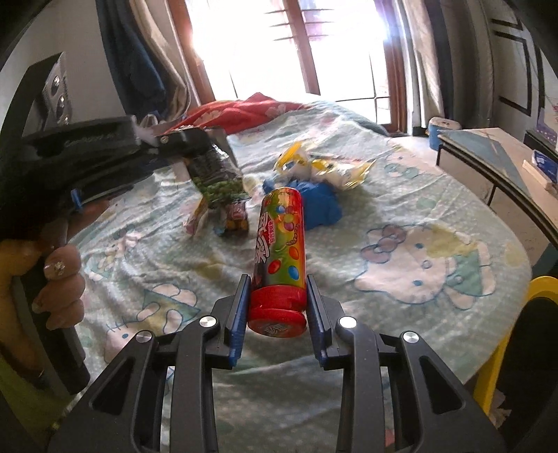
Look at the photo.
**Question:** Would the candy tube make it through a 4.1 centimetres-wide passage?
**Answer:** Yes

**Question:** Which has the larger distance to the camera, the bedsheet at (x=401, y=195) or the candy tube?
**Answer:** bedsheet

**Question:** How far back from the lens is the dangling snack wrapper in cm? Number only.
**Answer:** 14.0

